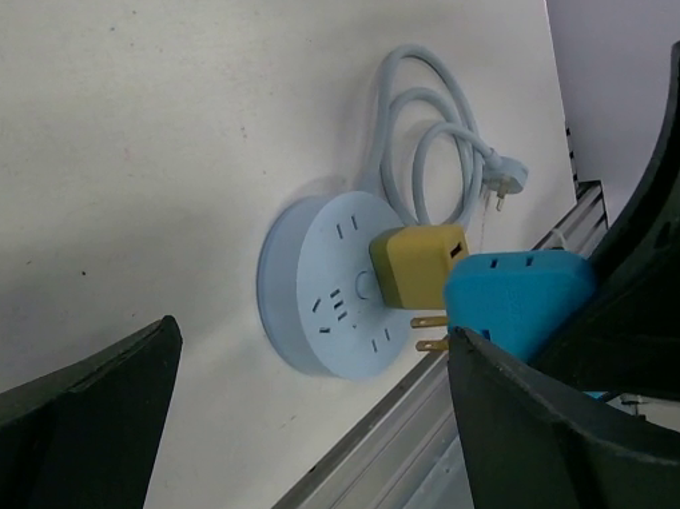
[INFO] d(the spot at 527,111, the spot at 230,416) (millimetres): 426
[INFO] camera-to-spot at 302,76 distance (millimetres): 290
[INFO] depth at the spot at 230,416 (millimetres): 244
